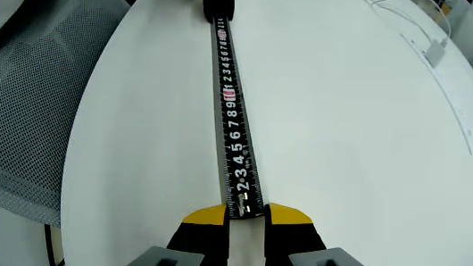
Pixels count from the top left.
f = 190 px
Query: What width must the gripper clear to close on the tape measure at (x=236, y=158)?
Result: 2.5 centimeters.
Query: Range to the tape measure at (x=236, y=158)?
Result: 13.7 centimeters.
